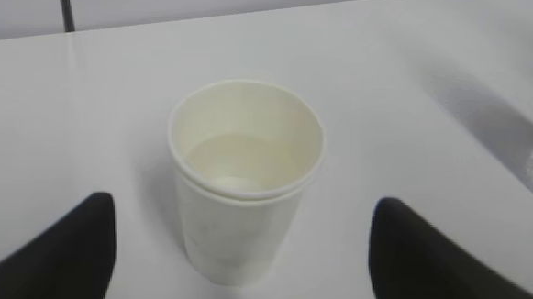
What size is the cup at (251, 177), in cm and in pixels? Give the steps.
Physical size ≈ 9.9 cm
Opposite edges: (236, 80), (266, 270)
Size in the image = √((266 - 236)² + (270 - 80)²) = 192 px
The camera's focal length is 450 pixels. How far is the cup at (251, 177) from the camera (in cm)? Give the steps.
Distance = focal length · physical size / size in the image = 450 · 9.9 / 192 = 23.2 cm
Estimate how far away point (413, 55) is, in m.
0.430
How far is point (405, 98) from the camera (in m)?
0.375
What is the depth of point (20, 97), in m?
0.328
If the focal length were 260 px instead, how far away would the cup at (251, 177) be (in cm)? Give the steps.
Distance = focal length · physical size / size in the image = 260 · 9.9 / 192 = 13.4 cm
